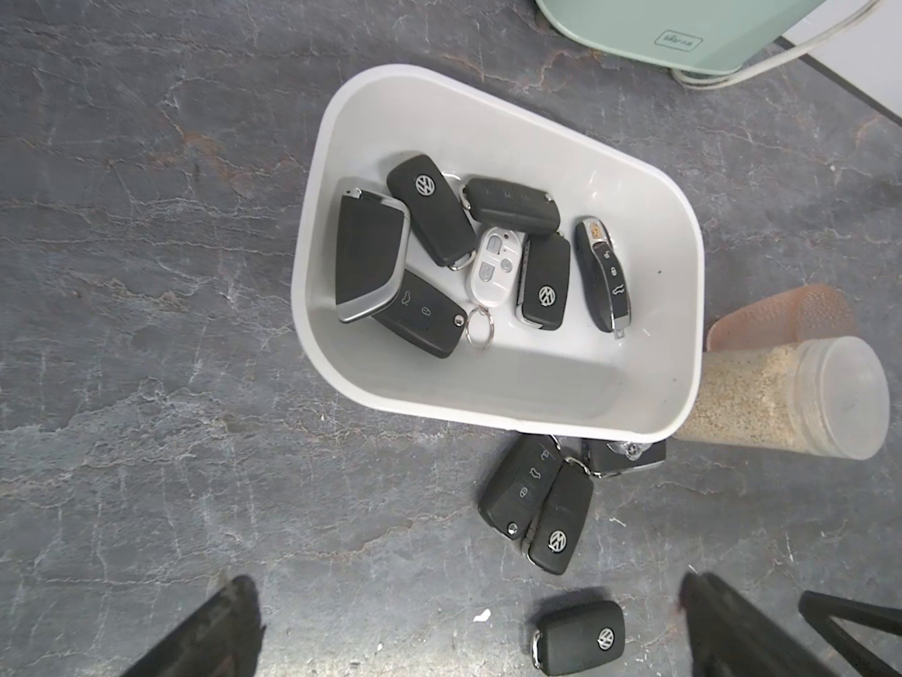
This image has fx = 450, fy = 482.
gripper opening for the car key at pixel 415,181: 1.3 in
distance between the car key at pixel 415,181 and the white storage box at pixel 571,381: 6.5 in
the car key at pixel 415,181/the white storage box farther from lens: The white storage box
